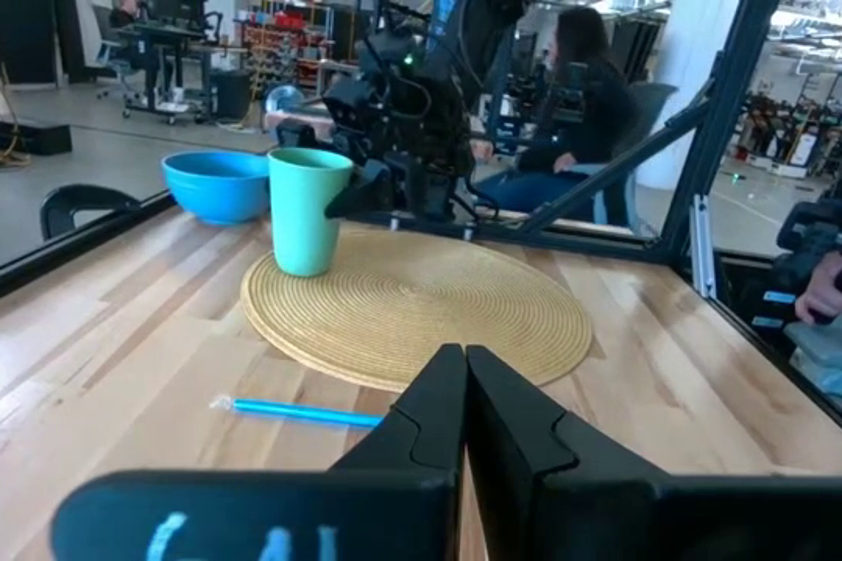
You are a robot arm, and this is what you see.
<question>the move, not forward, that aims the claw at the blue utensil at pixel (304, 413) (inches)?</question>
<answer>4 in to the left and 6 in down</answer>
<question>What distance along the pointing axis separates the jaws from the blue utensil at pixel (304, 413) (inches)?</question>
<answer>8 in</answer>
